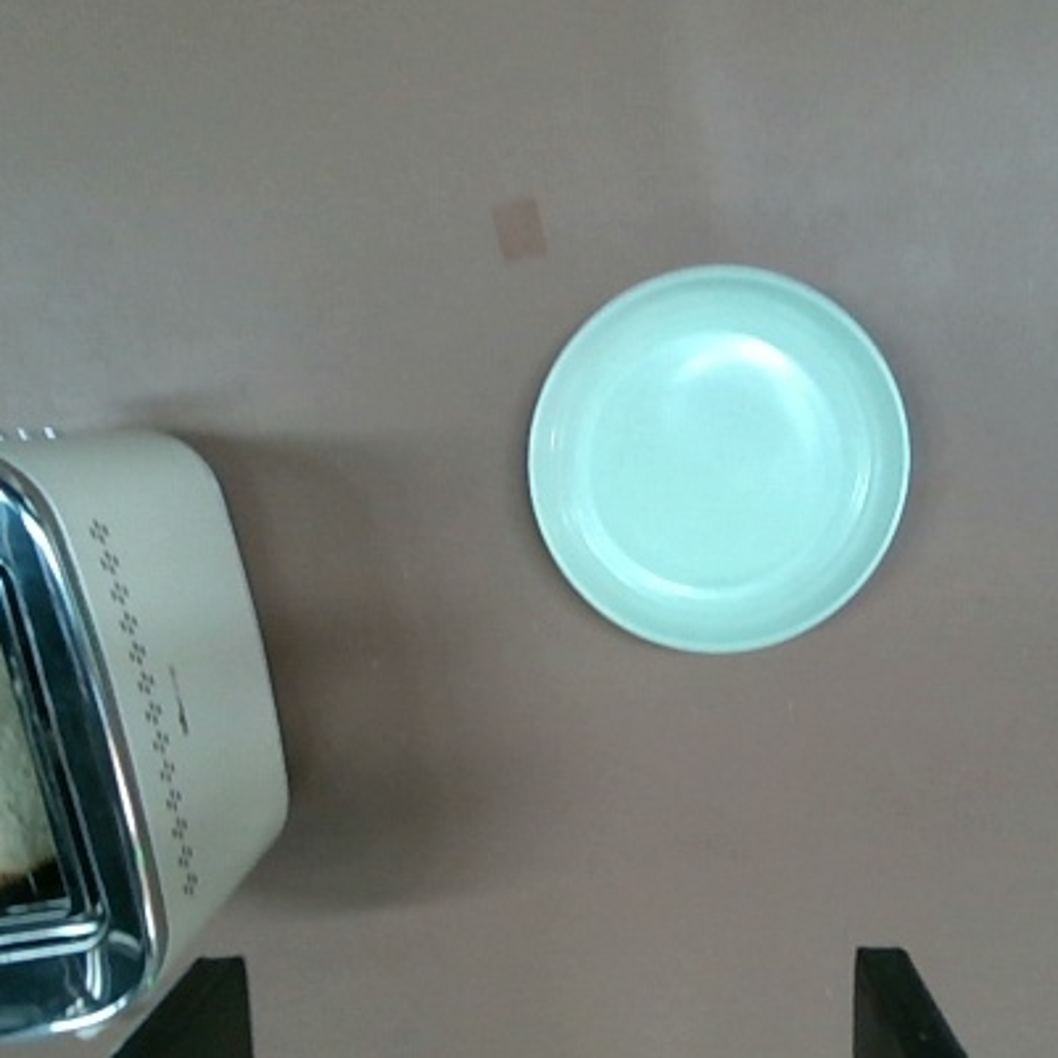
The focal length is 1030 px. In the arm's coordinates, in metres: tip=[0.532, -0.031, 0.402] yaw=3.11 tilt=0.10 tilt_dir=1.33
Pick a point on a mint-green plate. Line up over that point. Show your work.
Mint-green plate: pixel (721, 460)
Where the gripper would land: (619, 564)
Error right in the picture ≈ 0.055 m
Error up in the picture ≈ 0.056 m
Picture right, in the arm's axes = (cos(yaw), sin(yaw)) = (cos(3.11), sin(3.11)) = (-1.000, 0.032)
Picture up, in the arm's axes = (-sin(yaw), cos(yaw)) = (-0.032, -1.000)
Move = error right * picture right + error up * picture up = 0.055 * (-1.000, 0.032) + 0.056 * (-0.032, -1.000) = (-0.057, -0.054) m
Target = tip + move = (0.532, -0.031) + (-0.057, -0.054) = (0.475, -0.085) m
Distance to move = sqrt((-0.057)^2 + (-0.054)^2) = 0.079 m
Already lined up (within 0.02 m)? 0.079 >= 0.02, so no
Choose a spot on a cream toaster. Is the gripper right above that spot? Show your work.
Cream toaster: pixel (167, 660)
Where the gripper would land: (619, 564)
Error right in the picture ≈ -0.198 m
Error up in the picture ≈ -0.020 m
Picture right, in the arm's axes = (cos(yaw), sin(yaw)) = (cos(3.11), sin(3.11)) = (-1.000, 0.032)
Picture up, in the arm's axes = (-sin(yaw), cos(yaw)) = (-0.032, -1.000)
Move = error right * picture right + error up * picture up = -0.198 * (-1.000, 0.032) + (-0.020) * (-0.032, -1.000) = (0.199, 0.014) m
Target = tip + move = (0.532, -0.031) + (0.199, 0.014) = (0.731, -0.017) m
Distance to move = sqrt(0.199^2 + 0.014^2) = 0.199 m
Lined up (within 0.02 m)? 0.199 >= 0.02, so no
